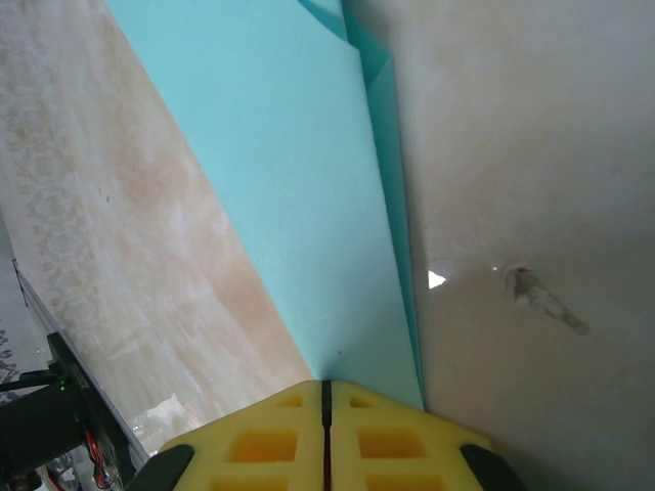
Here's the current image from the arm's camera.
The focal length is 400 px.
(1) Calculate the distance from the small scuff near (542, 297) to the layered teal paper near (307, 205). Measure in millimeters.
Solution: 43 millimeters
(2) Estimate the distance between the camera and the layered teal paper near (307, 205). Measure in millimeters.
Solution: 78 millimeters
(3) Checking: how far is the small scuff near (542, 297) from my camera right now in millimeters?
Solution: 55 millimeters
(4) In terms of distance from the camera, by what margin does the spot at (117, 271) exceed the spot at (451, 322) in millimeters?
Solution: 135 millimeters
